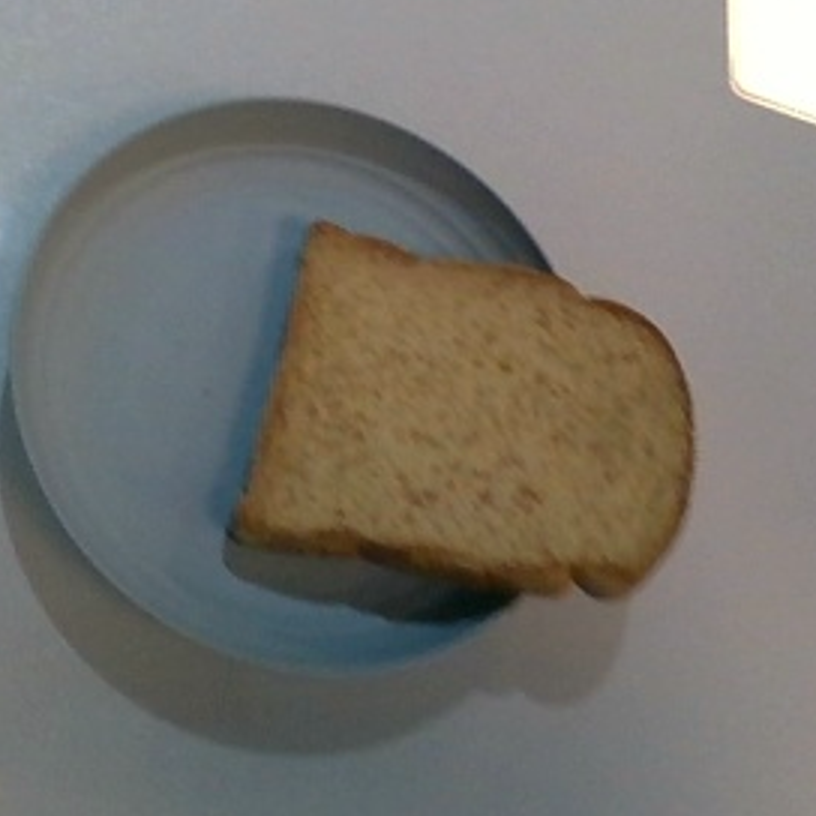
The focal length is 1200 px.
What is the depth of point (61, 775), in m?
0.335
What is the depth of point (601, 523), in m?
0.379
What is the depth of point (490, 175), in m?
0.475
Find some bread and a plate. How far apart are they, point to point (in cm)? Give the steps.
Bread: pixel (472, 424), depth ≈ 38.8 cm
Plate: pixel (154, 310), depth ≈ 39.9 cm
Offset across the image ≈ 11.1 cm
Depth offset = 39.9 − 38.8 = 1.1 cm
Distance = √(offset across the image² + depth offset²) = √(11.1² + 1.1²) = 11.2 cm
